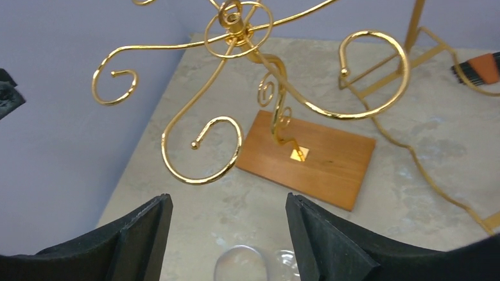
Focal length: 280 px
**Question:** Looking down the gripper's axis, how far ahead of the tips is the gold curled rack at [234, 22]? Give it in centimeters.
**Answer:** around 12.7 cm

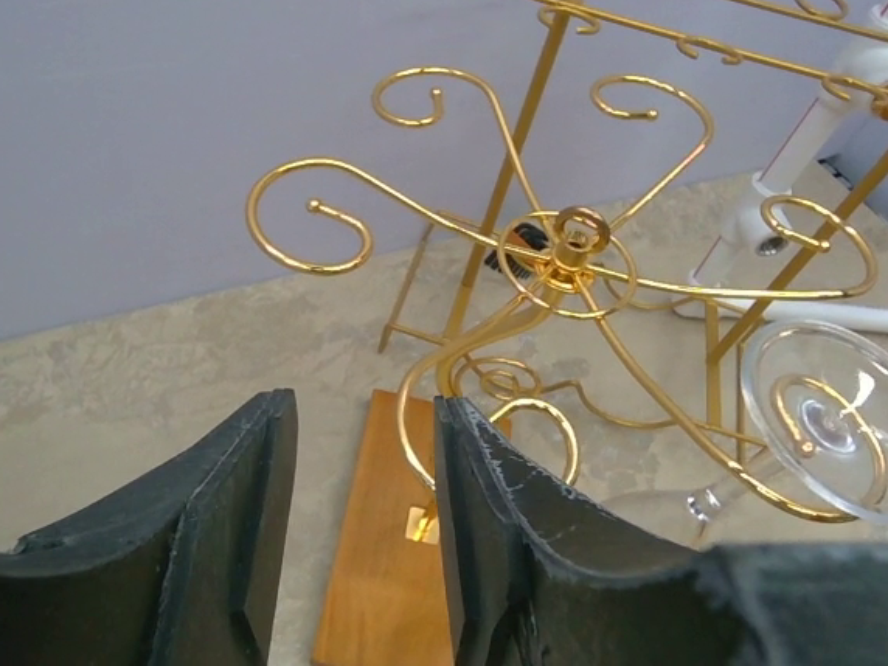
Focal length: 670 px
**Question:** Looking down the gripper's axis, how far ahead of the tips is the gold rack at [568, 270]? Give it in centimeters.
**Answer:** around 10.5 cm

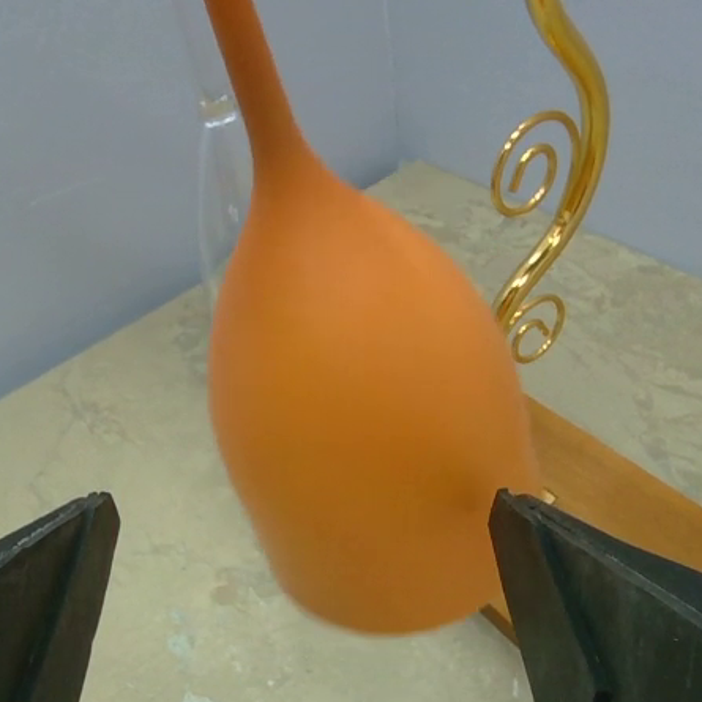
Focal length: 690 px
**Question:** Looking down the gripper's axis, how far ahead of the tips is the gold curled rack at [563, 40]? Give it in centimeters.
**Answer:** around 13.6 cm

